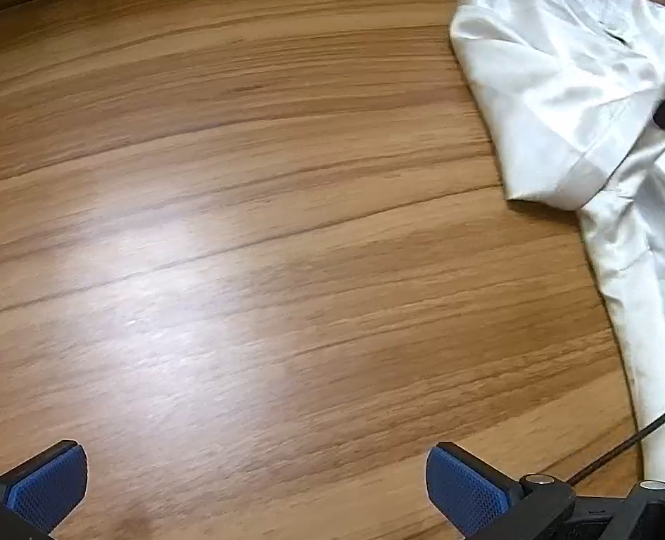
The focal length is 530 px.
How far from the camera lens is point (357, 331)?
0.245 meters

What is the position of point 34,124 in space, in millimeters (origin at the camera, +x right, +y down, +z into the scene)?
(-176, -91, 271)

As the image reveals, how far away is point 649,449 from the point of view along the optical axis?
232 mm

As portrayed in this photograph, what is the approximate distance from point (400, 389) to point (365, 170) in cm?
12.2

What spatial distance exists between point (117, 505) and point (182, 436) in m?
0.042

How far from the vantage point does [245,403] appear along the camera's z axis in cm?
22.0

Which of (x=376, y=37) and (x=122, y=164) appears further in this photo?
(x=376, y=37)

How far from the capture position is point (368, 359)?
23.9 cm

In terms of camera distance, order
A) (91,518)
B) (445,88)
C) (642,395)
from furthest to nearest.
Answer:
(445,88) → (642,395) → (91,518)

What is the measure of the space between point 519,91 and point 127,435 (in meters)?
0.313

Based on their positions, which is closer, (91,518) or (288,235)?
(91,518)

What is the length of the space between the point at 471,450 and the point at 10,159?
0.955ft

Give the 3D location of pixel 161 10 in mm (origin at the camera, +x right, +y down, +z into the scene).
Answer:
(-119, -192, 336)

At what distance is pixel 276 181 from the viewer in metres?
0.277

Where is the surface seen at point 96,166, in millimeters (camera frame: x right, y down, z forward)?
(-128, -58, 264)

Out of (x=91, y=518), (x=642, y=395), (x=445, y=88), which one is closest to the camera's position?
(x=91, y=518)

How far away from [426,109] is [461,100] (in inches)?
1.13

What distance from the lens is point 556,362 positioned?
0.253m

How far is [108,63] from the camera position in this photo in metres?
0.304

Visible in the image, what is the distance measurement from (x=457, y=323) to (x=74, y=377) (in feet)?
0.601

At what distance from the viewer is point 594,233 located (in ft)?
0.939

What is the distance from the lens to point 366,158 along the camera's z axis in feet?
0.961

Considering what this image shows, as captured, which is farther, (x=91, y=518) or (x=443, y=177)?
(x=443, y=177)
